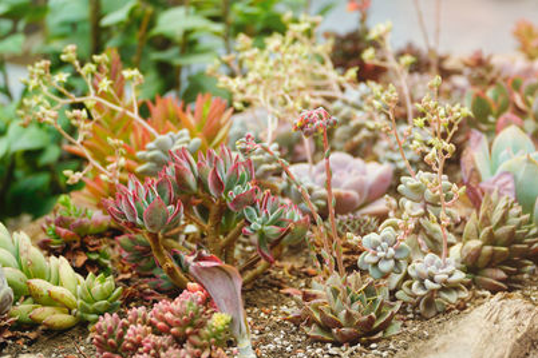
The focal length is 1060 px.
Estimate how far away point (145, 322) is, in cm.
97.0
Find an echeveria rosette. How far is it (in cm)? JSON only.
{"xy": [527, 178], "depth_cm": 117.8}
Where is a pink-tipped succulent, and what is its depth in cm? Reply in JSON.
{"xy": [166, 337], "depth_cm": 93.9}
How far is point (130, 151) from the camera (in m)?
1.216
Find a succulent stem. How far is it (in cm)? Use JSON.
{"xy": [331, 206], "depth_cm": 101.7}
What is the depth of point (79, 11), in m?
1.525
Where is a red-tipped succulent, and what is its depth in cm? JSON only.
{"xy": [146, 205], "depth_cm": 101.2}
